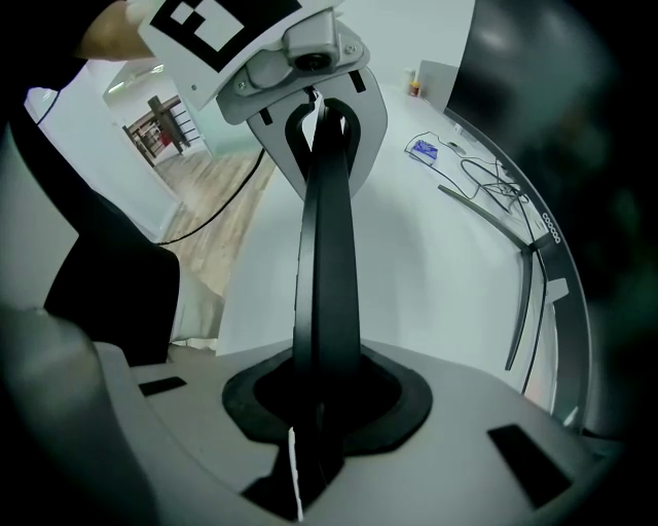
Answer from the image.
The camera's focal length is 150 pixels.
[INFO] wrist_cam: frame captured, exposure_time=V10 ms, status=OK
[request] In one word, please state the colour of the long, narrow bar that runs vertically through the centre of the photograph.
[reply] Black
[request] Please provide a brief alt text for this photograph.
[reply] Wrist-camera view of a white desk with cables
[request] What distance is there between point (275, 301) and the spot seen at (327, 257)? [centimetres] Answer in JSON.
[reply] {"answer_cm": 12.0}
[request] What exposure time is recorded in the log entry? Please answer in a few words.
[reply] V10 ms
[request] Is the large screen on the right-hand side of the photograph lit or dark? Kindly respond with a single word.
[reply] Dark
